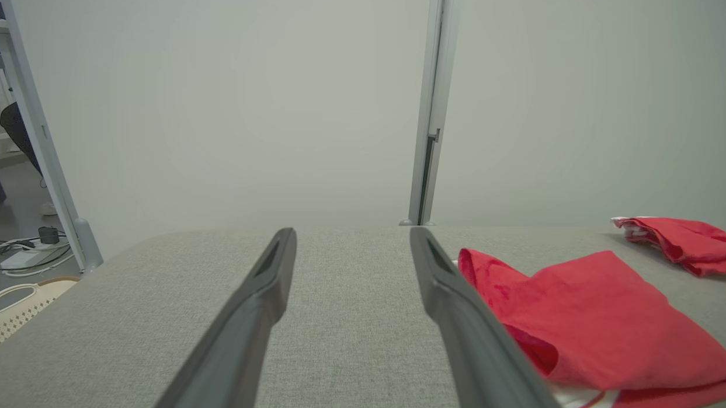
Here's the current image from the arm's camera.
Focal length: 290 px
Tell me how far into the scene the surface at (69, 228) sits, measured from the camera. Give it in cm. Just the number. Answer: 78.6
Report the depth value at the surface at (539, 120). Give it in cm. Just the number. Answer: 73.2
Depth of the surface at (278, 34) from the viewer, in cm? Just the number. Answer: 65.6
